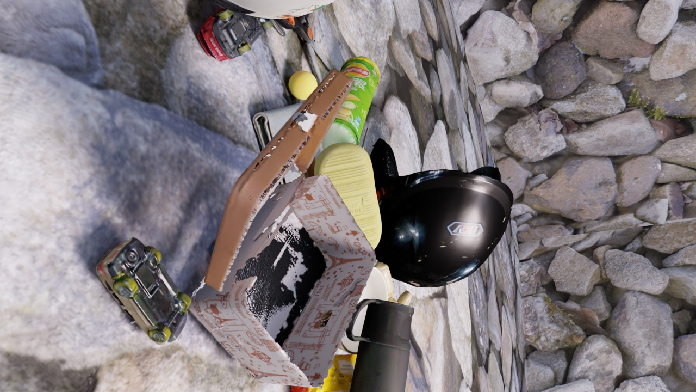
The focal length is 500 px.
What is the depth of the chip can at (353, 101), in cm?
80.4
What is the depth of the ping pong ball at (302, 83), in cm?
70.1
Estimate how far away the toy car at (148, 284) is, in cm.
39.2
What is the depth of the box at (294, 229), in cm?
45.7
